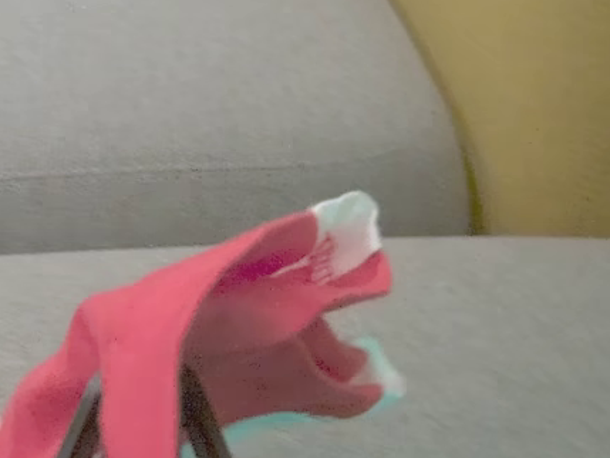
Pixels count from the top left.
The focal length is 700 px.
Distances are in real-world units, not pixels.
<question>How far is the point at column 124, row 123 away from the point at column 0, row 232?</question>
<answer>10.0 centimeters</answer>
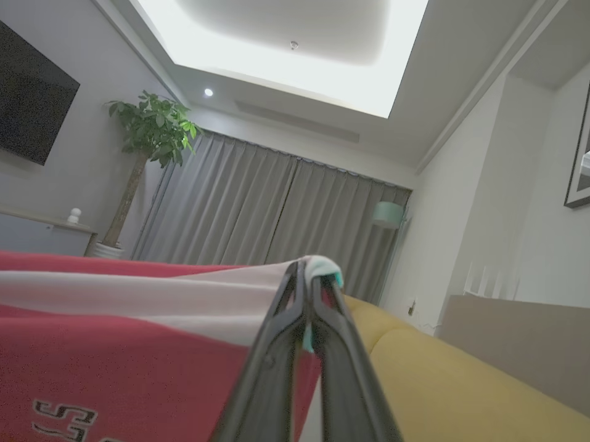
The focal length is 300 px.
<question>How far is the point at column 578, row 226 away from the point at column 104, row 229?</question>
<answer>373.9 centimeters</answer>
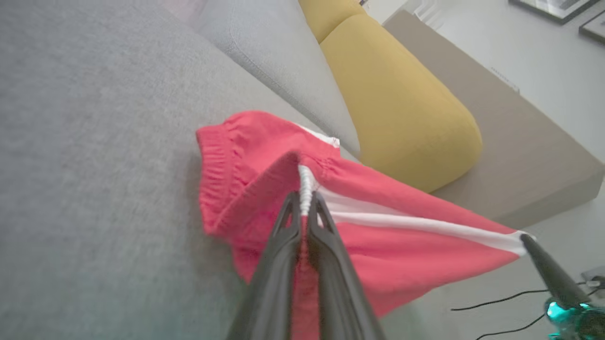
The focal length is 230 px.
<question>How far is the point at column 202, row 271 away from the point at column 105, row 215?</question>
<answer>5.8 centimeters</answer>
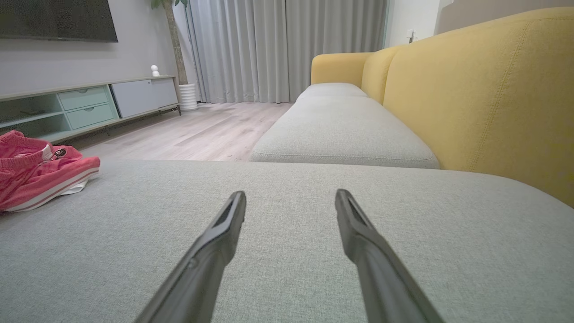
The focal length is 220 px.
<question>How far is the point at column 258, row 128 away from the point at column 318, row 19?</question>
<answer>209.1 centimeters</answer>
